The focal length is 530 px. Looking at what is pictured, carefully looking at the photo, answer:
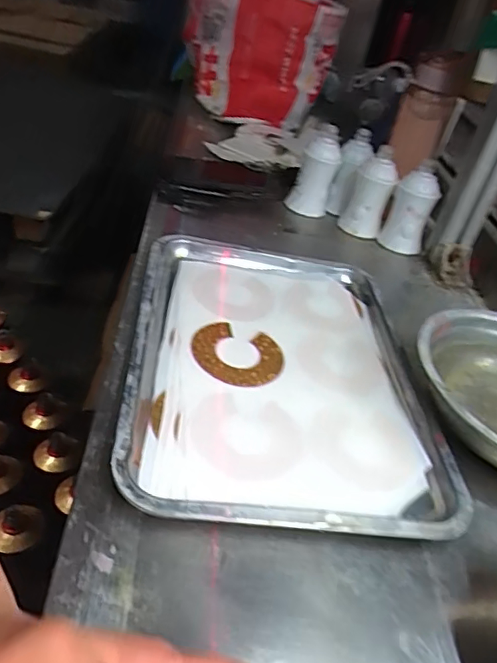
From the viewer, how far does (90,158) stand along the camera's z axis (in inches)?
51.14

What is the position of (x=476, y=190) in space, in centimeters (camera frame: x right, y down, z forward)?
(28.1, -17.3, 64.8)

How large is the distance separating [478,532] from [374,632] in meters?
0.125

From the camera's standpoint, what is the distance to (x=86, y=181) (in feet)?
4.267

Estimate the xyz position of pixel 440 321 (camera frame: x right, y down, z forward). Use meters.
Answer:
(0.186, -0.009, 0.509)

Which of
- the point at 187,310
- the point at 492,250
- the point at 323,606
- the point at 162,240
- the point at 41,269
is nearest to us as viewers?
the point at 323,606

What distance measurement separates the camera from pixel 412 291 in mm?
679

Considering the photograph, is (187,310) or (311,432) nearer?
(311,432)

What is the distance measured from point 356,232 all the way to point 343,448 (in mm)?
412

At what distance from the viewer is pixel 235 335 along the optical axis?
0.501m

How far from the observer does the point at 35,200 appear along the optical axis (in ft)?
4.636

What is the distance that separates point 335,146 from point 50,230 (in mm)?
947

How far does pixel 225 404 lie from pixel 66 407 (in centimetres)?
58.8

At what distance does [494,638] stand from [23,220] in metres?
1.426

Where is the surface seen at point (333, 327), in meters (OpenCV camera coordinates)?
(0.087, -0.004, 0.537)

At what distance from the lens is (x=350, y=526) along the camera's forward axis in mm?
343

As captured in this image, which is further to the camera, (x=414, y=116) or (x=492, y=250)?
(x=414, y=116)

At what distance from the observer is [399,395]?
18.76 inches

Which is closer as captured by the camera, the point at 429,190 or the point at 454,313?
the point at 454,313

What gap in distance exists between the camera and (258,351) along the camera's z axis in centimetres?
48.7

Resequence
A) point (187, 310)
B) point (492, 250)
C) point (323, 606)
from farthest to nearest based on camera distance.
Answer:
point (492, 250), point (187, 310), point (323, 606)

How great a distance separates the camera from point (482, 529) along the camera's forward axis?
393 millimetres

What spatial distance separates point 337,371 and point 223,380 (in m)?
0.114
